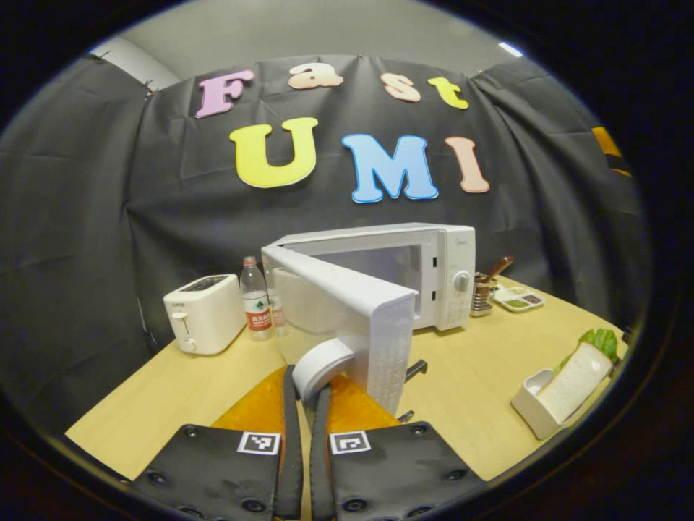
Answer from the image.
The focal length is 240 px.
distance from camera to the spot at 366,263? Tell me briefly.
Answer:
The spot at 366,263 is at a depth of 581 millimeters.
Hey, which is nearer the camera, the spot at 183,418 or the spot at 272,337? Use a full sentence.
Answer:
In the depth comparison of the spot at 183,418 and the spot at 272,337, the closer one is the spot at 183,418.
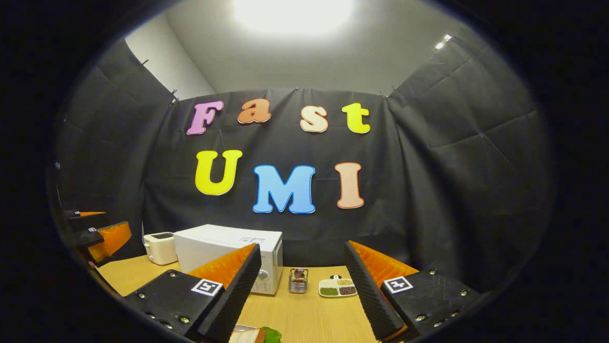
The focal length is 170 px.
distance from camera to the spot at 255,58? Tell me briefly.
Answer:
The spot at 255,58 is at a depth of 1817 millimeters.
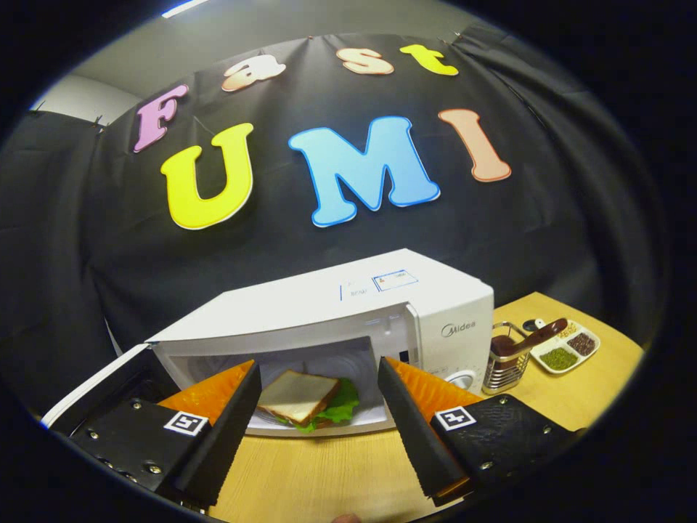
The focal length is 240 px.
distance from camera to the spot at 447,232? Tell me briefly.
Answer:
The spot at 447,232 is at a depth of 564 millimeters.
